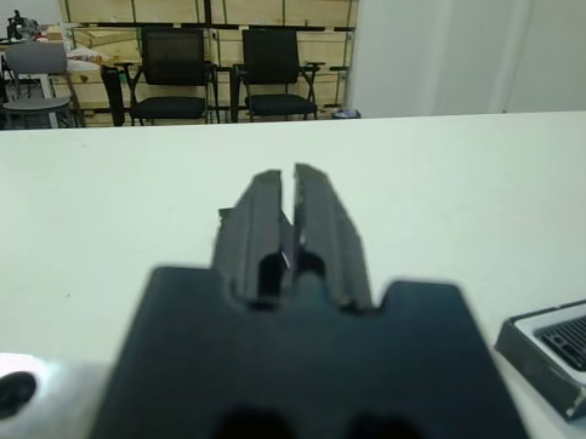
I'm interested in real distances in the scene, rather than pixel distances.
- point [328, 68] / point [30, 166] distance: 2.57 m
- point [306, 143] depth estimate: 0.53 m
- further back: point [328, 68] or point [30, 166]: point [328, 68]
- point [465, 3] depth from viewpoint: 2.29 m
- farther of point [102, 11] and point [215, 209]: point [102, 11]
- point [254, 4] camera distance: 2.47 m
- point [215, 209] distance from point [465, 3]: 2.67 m
